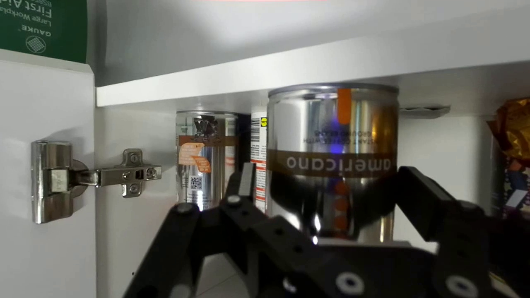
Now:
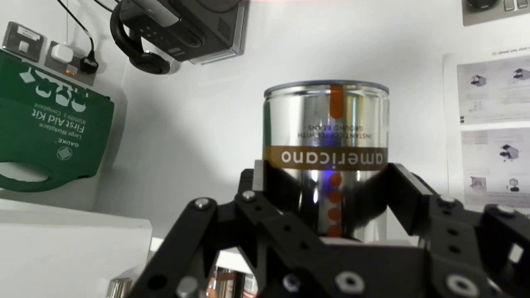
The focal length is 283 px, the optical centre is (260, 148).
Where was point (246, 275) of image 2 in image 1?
[252, 140]
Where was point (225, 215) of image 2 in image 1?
on the gripper
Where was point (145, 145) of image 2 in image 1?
[132, 29]
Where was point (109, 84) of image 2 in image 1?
out of view
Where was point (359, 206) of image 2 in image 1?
moved
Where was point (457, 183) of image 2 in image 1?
out of view
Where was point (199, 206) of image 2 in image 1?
on the gripper
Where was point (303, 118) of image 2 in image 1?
moved
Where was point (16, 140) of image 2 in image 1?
out of view
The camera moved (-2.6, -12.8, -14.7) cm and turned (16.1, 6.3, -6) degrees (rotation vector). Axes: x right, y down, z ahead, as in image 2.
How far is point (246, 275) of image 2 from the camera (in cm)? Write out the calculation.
Match in image 1: (252, 140)
Lens distortion: small
With the camera's turn undone = (252, 140) rotated by (-16.1, -6.3, 6) degrees = (216, 219)
Shift in y = 219 - 275 = -56 px
Pixels from centre = 219 - 148 = 71 px
Depth = (focal length · move down - pixels from centre · move ahead) / shift = (283 · (-12.8) - 71 · (-14.7)) / (-56) = (-3622.4 - (-1043.7)) / (-56) = -2578.7 / (-56) = 46.0 cm
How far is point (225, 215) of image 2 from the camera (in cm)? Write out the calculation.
Match in image 1: it moves with the camera, so can't triangulate
Depth by eye ≈ 12.2 cm
